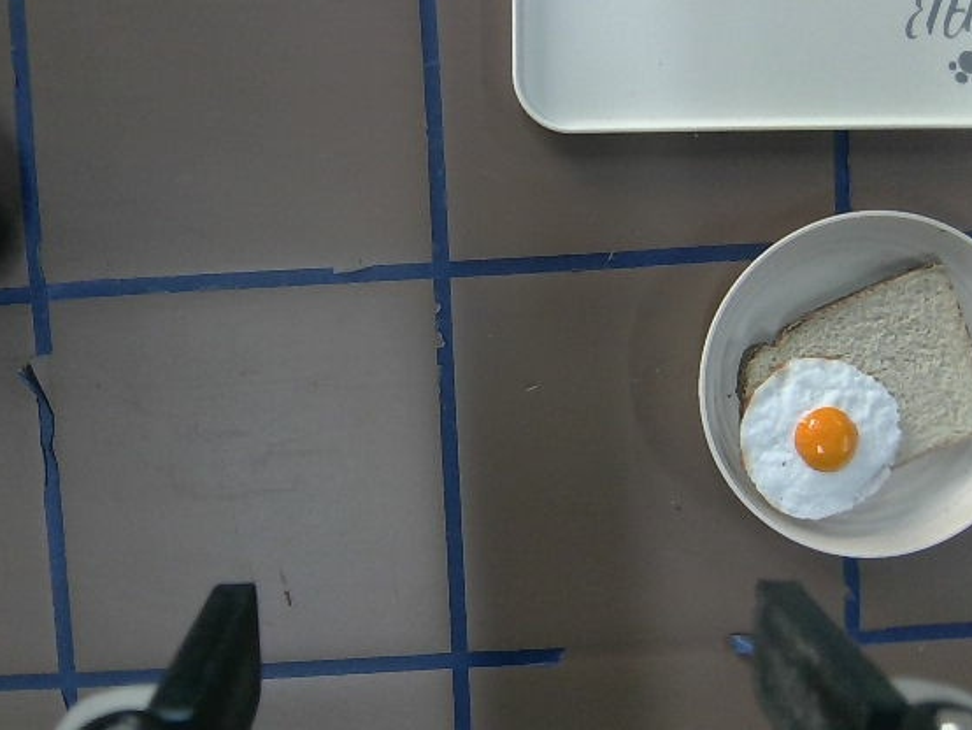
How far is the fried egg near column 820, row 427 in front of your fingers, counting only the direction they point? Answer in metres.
0.296 m
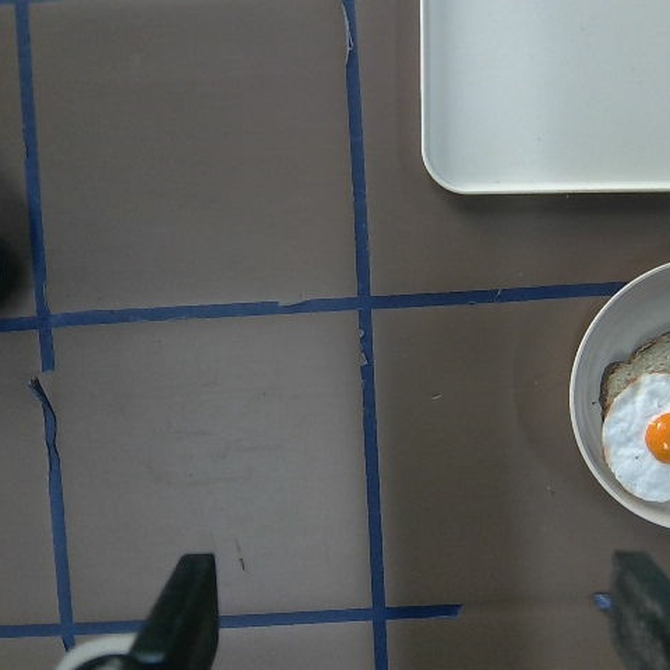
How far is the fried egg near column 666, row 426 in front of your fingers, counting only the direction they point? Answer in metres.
0.295 m
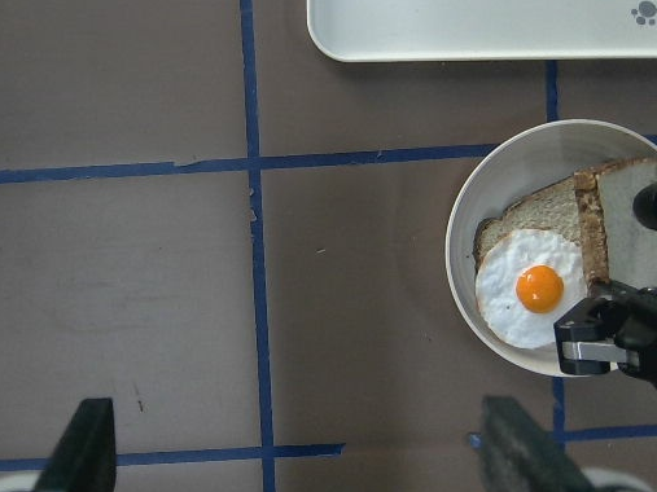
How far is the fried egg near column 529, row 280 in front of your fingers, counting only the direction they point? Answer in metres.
0.295 m
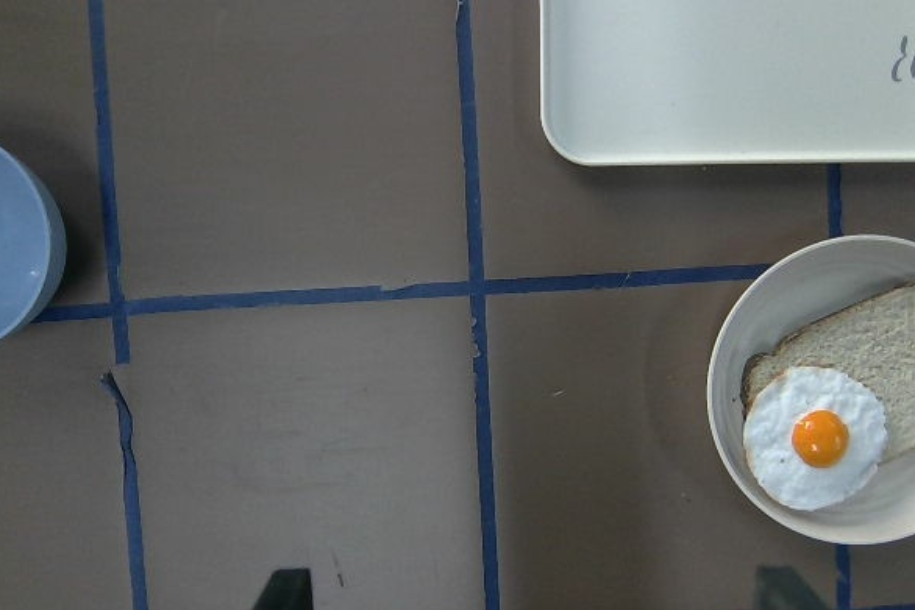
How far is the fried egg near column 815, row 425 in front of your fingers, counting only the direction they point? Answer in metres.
0.296 m
